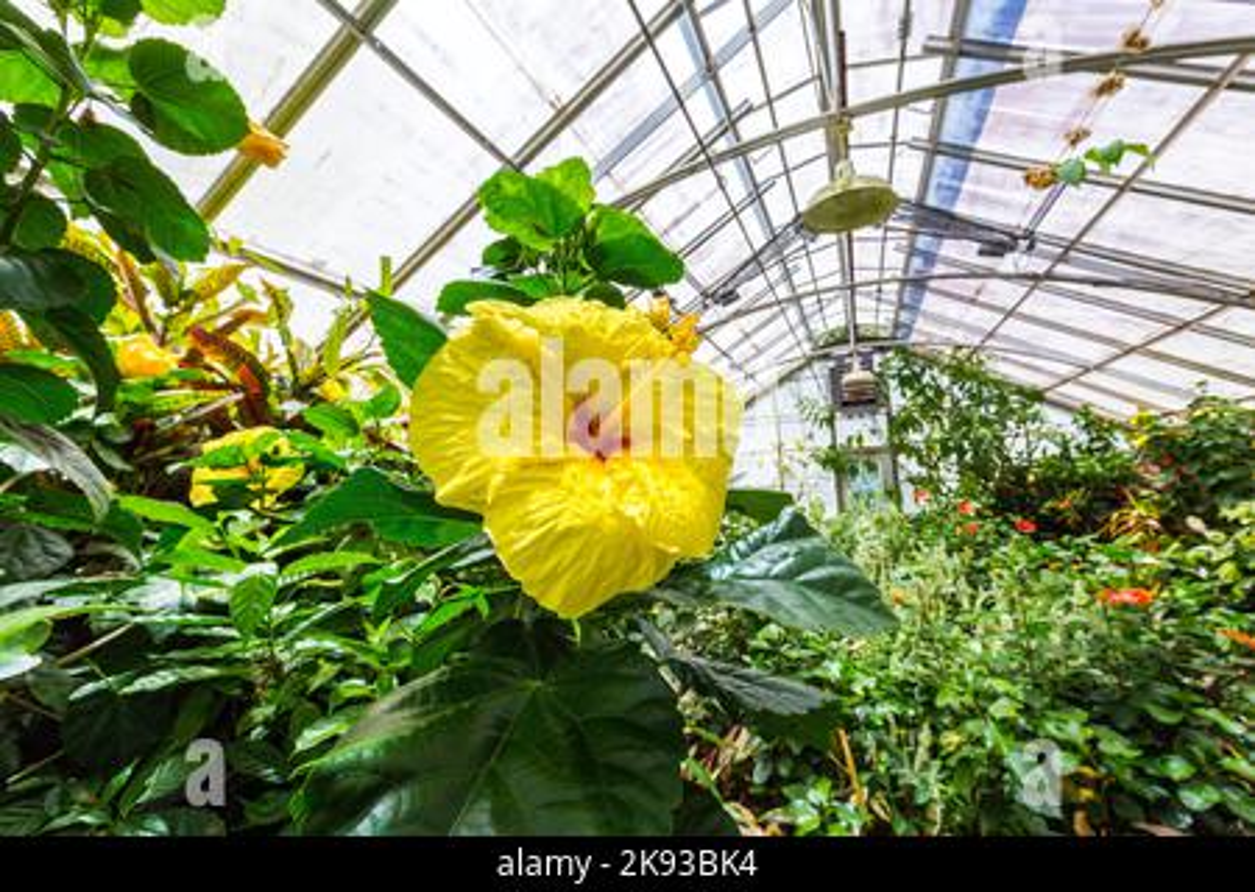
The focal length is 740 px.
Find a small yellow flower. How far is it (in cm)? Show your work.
Position in the image: (601, 458)
Edges: (447, 344), (706, 553)
Apparent size = √((706 − 447)² + (553 − 344)²) = 333 px
True size ≈ 14.8 cm
Distance = focal length × true size ÷ apparent size = 740 × 14.8 ÷ 333 = 32.9 cm
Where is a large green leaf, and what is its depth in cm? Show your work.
Position in the image: (511, 748)
Edges: (310, 779), (679, 720)
Apparent size = √((679 − 310)² + (779 − 720)²) = 374 px
True size ≈ 15.5 cm
Distance = focal length × true size ÷ apparent size = 740 × 15.5 ÷ 374 = 30.7 cm
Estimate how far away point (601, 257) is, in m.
0.408
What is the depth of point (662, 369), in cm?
35.2
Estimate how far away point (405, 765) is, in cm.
30.4
